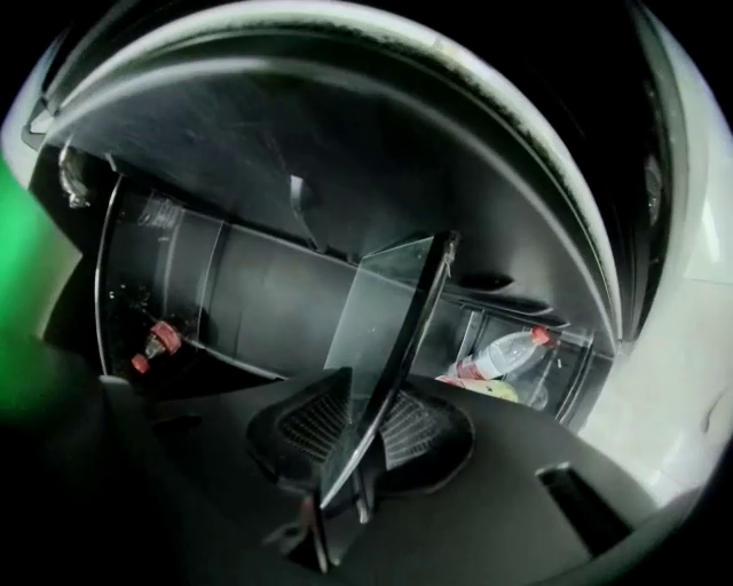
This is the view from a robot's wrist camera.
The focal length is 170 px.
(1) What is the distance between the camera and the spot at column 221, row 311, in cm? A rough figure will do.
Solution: 29 cm
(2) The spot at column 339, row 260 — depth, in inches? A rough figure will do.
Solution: 13 in
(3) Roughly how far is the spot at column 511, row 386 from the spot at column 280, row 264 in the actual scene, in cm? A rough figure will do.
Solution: 51 cm
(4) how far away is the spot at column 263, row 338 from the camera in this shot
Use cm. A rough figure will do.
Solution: 32 cm
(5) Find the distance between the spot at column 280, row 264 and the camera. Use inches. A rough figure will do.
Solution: 12 in
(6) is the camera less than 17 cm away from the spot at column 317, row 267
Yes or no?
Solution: No
